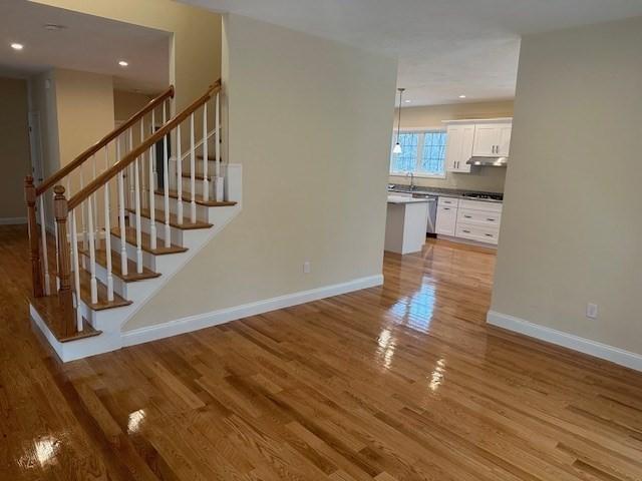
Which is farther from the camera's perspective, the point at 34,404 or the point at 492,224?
the point at 492,224

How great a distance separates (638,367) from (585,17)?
2.59 meters

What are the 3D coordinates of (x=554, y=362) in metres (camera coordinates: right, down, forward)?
(1.78, 0.93, 3.26)

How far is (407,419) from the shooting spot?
2.44m

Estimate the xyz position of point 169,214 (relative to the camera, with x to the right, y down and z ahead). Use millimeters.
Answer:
(-1290, -217, 3615)

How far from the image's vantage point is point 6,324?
3516 mm

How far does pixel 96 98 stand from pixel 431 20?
17.6ft

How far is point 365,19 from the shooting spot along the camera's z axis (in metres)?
3.34

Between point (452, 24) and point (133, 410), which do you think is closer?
point (133, 410)

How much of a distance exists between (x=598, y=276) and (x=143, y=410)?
337cm

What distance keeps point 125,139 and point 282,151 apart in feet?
11.8

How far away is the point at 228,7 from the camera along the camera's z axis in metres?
3.19

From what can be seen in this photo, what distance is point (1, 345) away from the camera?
3152mm

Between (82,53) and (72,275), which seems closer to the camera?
(72,275)

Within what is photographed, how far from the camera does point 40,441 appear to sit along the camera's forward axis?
83.8 inches

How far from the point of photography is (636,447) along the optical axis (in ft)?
7.50

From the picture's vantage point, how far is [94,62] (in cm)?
555

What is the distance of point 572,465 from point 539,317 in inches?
69.0

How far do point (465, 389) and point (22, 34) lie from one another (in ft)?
17.1

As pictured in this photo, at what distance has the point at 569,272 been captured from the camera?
3477mm

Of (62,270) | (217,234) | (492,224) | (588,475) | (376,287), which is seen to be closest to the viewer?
(588,475)

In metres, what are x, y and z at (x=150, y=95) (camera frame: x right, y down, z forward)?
(-3.46, -2.95, 8.66)

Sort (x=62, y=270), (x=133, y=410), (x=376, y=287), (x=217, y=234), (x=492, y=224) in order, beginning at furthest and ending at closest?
(x=492, y=224), (x=376, y=287), (x=217, y=234), (x=62, y=270), (x=133, y=410)
